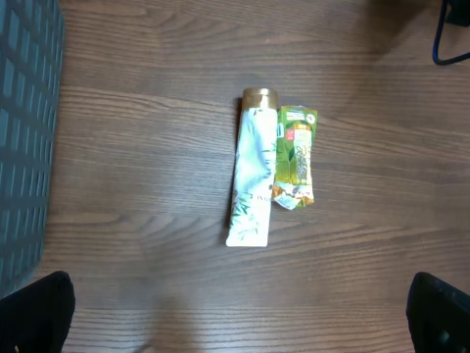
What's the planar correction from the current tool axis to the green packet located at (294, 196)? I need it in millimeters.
77 millimeters right / 135 millimeters down
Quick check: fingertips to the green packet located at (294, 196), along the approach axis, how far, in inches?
About 11.6 inches
